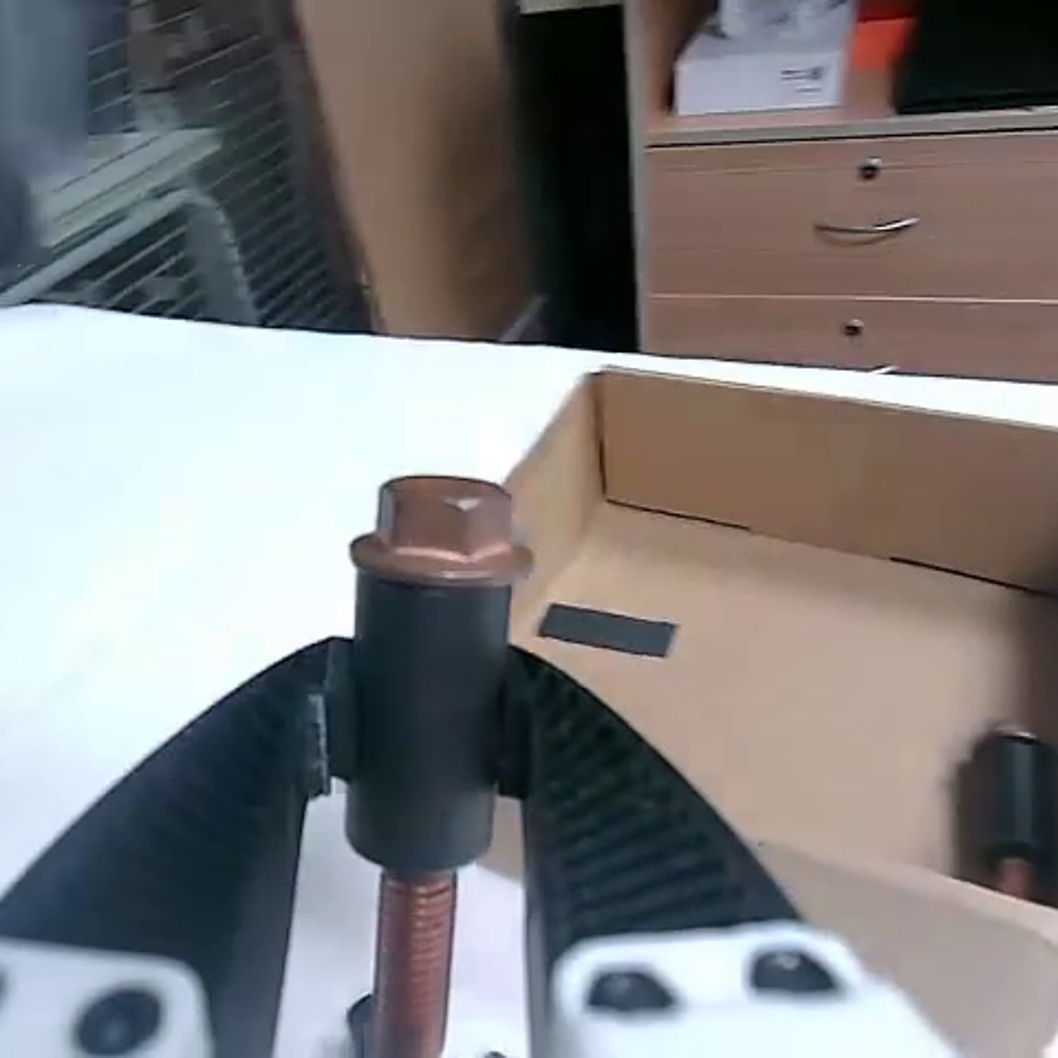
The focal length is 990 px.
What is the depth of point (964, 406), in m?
0.46
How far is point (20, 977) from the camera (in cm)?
7.3
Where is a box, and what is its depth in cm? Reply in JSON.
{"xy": [790, 67], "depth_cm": 136.0}
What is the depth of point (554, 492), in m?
0.41
